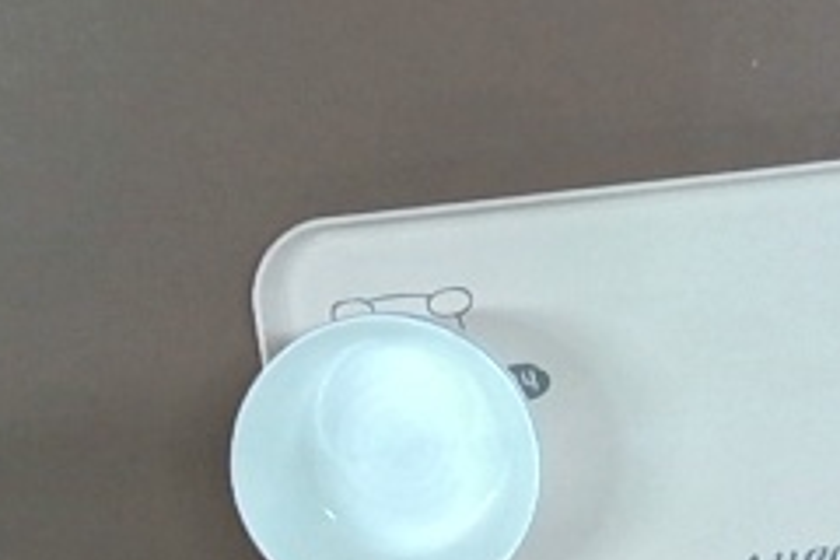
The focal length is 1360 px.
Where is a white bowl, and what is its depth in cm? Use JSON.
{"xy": [383, 442], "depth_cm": 56.5}
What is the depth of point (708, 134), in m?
0.563
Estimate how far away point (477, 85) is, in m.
0.558
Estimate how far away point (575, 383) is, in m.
0.578
